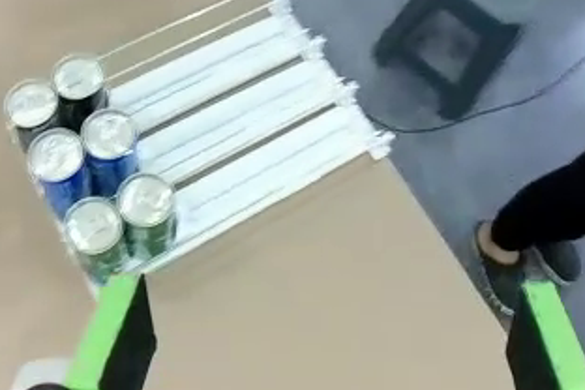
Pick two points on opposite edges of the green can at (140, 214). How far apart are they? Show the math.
True span ~ 4.9 cm
Endpoints: (120, 214), (175, 214)
Span in pixels = 175 - 120 = 55 px
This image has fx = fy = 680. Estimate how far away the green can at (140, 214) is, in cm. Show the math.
Depth = focal length * true span / span in pixels = 680 * 4.9 / 55 = 60.6 cm
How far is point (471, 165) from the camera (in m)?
1.867
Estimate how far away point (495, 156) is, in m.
1.902
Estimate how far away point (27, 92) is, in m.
0.628
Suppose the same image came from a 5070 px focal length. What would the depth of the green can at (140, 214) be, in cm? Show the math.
Depth = focal length * true span / span in pixels = 5070 * 4.9 / 55 = 451.7 cm
